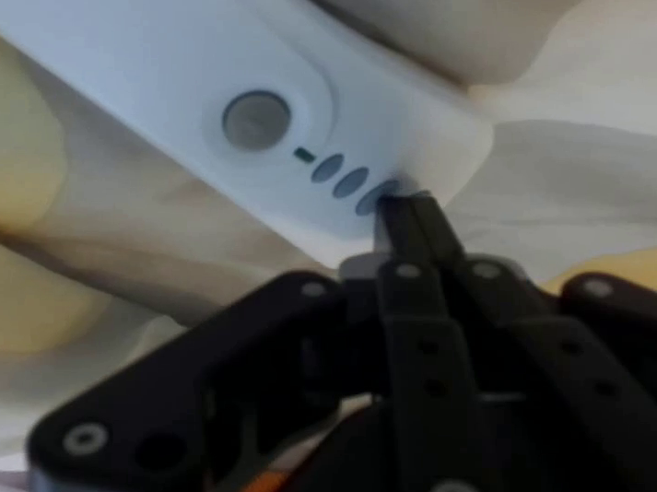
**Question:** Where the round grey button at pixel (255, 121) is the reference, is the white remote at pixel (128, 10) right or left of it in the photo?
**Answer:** Left

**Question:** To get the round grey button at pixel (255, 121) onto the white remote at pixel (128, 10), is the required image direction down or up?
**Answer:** Up

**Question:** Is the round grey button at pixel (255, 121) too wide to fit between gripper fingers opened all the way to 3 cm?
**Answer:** No

